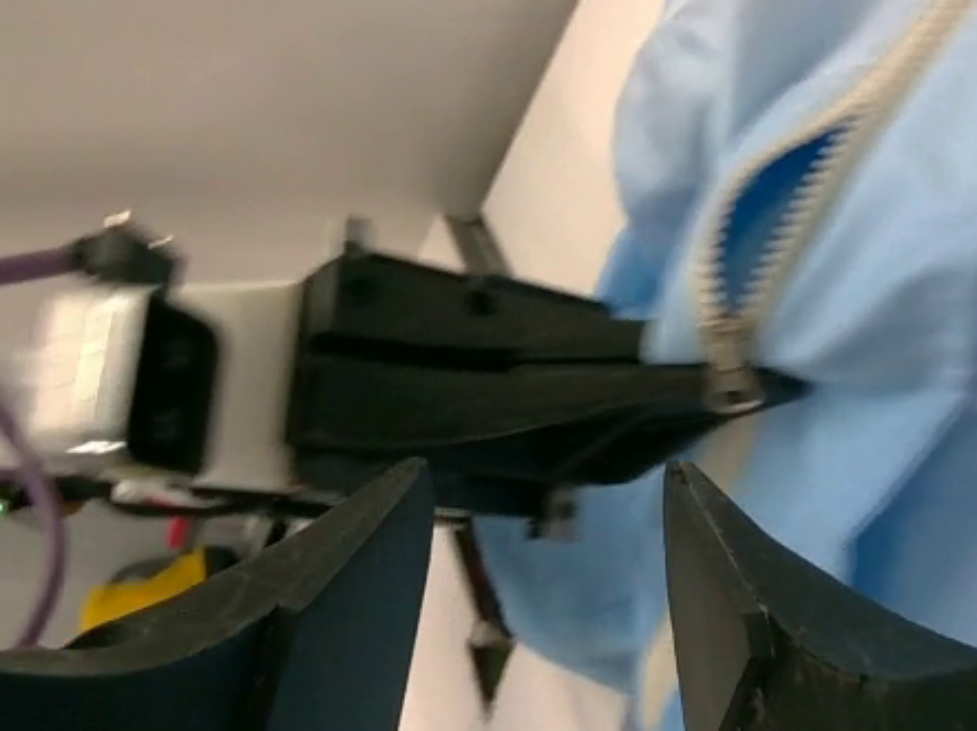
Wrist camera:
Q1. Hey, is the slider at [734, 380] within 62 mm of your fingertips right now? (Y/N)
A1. N

